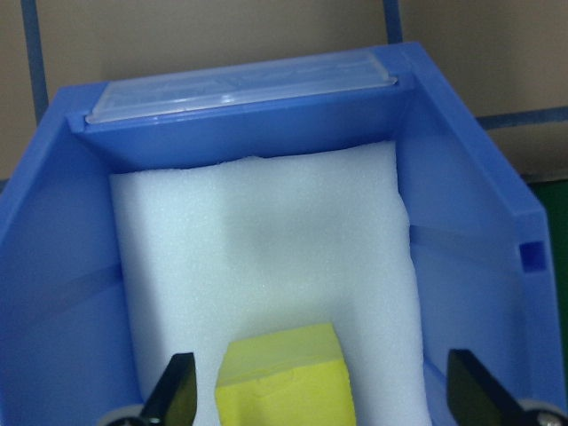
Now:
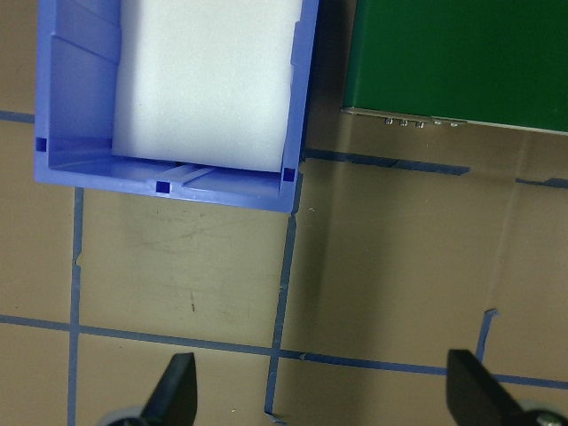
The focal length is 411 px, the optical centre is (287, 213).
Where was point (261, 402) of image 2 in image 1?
out of view
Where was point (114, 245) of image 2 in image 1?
out of view
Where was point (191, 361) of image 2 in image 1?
on the gripper
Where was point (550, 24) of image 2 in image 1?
out of view
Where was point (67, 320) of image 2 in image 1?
out of view
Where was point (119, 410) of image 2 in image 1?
out of view
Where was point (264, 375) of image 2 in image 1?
out of view
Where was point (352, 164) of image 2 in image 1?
out of view
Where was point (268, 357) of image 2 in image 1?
out of view
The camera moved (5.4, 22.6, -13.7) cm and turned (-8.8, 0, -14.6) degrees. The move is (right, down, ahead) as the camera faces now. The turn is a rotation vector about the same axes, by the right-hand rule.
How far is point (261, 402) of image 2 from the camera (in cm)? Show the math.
Match in image 1: out of view, so can't triangulate
Depth ≈ 50.3 cm
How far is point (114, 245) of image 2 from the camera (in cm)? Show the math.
Match in image 1: out of view, so can't triangulate
Depth ≈ 47.1 cm
